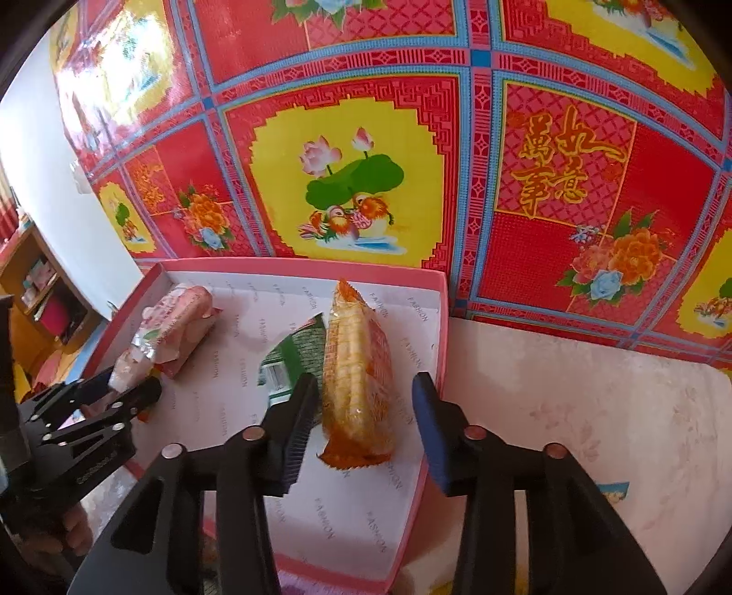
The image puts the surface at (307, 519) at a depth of 110mm.
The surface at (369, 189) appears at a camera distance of 139mm.
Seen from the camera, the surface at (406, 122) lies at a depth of 105mm.
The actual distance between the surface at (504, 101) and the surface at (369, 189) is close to 82mm.
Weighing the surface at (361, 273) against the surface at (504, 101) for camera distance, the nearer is the surface at (504, 101).
